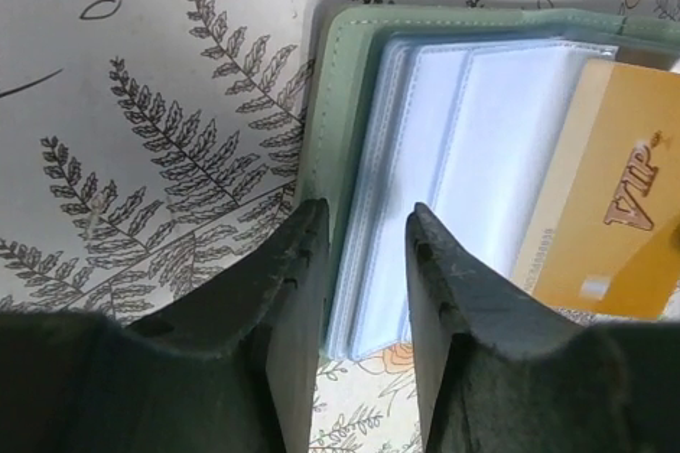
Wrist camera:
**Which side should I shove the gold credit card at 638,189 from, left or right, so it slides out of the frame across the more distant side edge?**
right

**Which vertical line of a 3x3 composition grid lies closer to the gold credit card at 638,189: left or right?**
right

